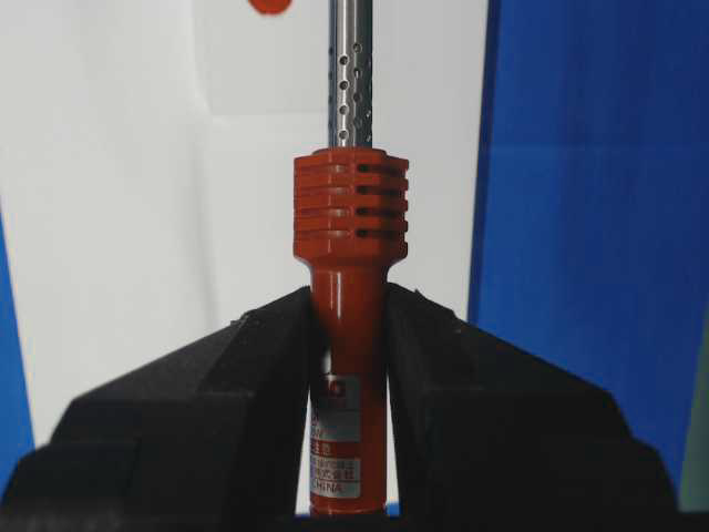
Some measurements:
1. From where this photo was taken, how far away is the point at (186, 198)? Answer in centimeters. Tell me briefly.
Estimated at 34.2cm.
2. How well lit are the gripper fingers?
Dark, with little visible detail
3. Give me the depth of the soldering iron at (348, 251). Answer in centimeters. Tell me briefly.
Roughly 14.2cm.
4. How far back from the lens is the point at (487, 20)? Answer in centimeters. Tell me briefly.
About 34.1cm from the camera.
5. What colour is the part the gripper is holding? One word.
Red
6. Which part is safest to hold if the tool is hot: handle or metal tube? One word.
Handle
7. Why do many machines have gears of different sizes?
Gears of different sizes let a machine trade speed for turning force, or the reverse.
